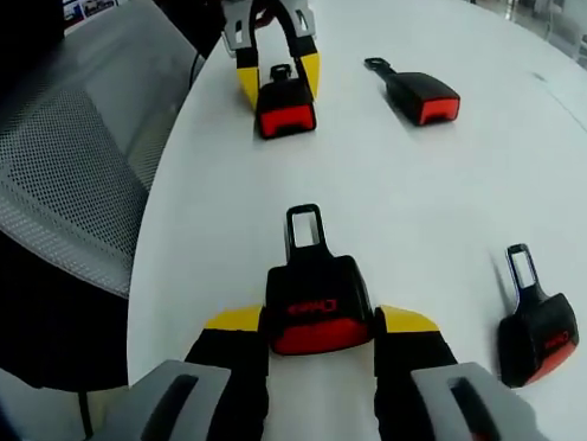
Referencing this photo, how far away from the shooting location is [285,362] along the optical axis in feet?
0.395

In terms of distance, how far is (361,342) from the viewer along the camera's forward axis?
10.3 centimetres

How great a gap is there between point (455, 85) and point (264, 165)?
0.252 meters

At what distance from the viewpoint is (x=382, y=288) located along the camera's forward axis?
0.132 m

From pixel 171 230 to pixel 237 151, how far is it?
92 millimetres

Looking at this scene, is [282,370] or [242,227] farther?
[242,227]

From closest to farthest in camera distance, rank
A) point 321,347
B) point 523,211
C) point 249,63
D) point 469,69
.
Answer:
1. point 321,347
2. point 523,211
3. point 249,63
4. point 469,69

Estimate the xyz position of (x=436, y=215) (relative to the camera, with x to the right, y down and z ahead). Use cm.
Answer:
(9.5, -0.2, 14.8)

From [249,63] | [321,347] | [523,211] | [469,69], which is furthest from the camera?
[469,69]

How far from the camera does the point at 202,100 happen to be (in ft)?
0.967

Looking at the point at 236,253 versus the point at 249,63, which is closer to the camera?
the point at 236,253

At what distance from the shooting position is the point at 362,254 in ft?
0.478

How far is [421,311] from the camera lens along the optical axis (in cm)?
12.0

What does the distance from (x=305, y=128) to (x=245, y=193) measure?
0.079 metres

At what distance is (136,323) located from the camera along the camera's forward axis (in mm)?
144

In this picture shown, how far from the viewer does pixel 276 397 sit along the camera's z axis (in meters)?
0.110

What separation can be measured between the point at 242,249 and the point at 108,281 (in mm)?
115

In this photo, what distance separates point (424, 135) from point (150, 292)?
0.255 meters

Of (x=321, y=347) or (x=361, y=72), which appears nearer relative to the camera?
(x=321, y=347)

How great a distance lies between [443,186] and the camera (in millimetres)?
159

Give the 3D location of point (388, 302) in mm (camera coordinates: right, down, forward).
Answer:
(52, 47, 127)

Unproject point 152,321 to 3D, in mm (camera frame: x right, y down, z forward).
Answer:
(-98, 71, 144)

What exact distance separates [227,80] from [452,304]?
37.3 centimetres
